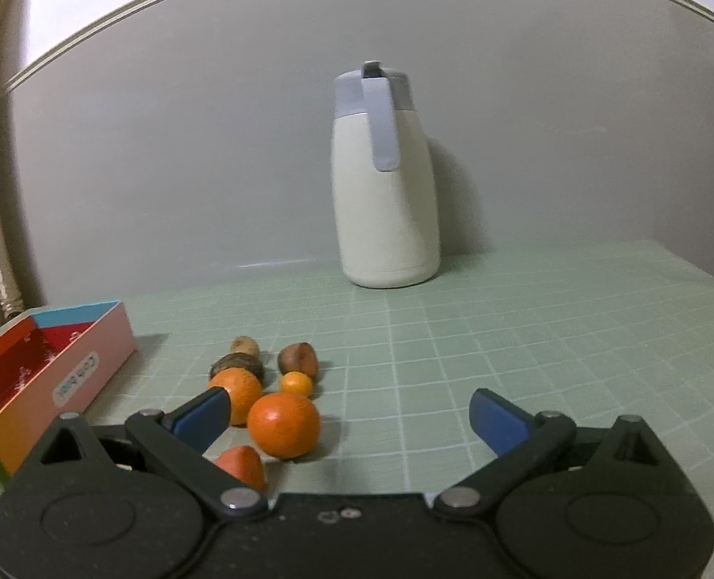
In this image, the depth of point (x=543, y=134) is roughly 0.497m.
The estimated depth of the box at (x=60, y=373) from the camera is 0.226m.
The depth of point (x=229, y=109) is 0.511m.
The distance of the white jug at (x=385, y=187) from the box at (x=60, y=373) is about 0.372m.
